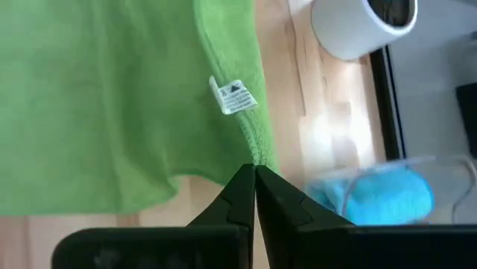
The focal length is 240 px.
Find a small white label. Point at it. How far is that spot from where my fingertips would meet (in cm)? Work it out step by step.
Where the fingertips would meet: at (260, 175), depth ~ 10.9 cm
Small white label: at (232, 95), depth ~ 12.8 cm
Ahead = object depth - fingertip depth = 12.8 - 10.9 = 1.9 cm
Right of the fingertips ~ -1.3 cm
Down from the fingertips ~ -3.9 cm
Straight-line distance = sqrt(ahead**2 + right**2 + down**2) = sqrt(1.9**2 + (-1.3)**2 + (-3.9)**2) = 4.5 cm
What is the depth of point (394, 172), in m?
0.232
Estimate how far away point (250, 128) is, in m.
0.122
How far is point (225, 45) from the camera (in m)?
0.146
